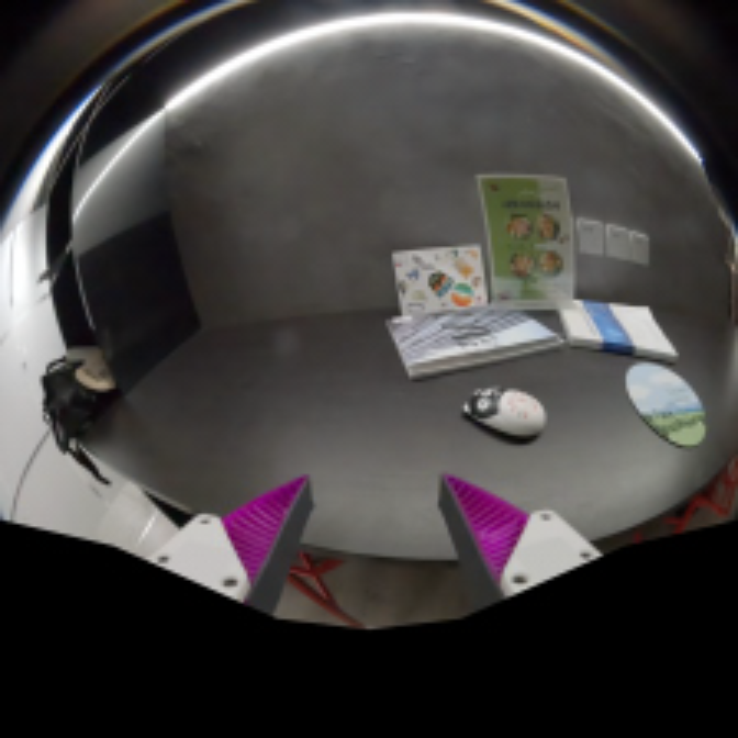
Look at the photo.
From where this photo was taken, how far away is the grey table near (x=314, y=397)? 44.6 centimeters
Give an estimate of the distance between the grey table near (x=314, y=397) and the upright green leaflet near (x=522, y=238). 52.9 centimeters
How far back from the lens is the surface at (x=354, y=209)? 61.9 centimeters
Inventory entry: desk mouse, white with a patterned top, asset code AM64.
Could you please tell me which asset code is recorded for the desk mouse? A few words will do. Asset code AM64
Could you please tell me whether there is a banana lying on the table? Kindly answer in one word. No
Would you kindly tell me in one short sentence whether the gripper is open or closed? The gripper is open.
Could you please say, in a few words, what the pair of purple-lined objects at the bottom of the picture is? The gripper's two fingers
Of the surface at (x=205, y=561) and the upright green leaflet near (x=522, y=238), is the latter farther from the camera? yes
